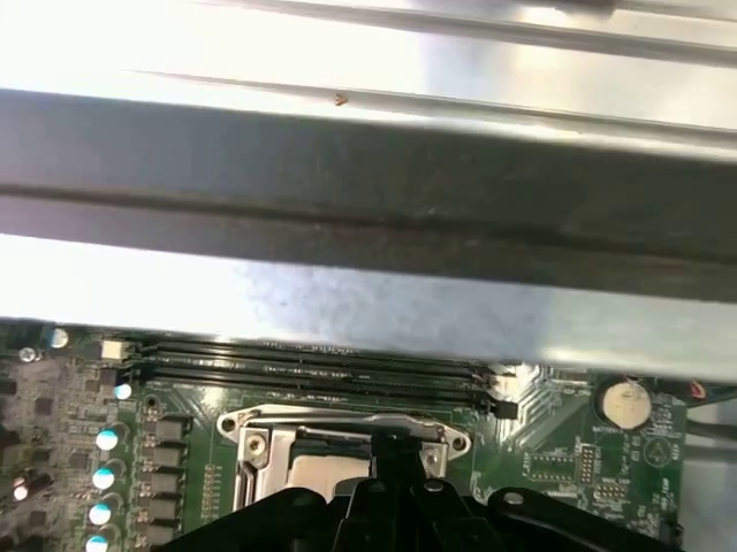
Prompt: The point at (379, 529) further away than the point at (19, 508)?
A: Yes B: No
Response: B: No

Prompt: what is distance of the point at (257, 469) to the camera
A: 34.0 cm B: 18.1 cm
Response: B: 18.1 cm

Prompt: Which is at less depth: the point at (623, 499) or the point at (388, 490)?
A: the point at (388, 490) B: the point at (623, 499)
Response: A: the point at (388, 490)

Prompt: Work out how far the point at (704, 416) is from the camera's viewpoint.
A: 41.2 cm B: 20.7 cm C: 82.0 cm
Response: B: 20.7 cm

Prompt: Camera-to-point at (145, 352) range?
A: 25.4 cm B: 17.7 cm C: 36.4 cm
Response: B: 17.7 cm

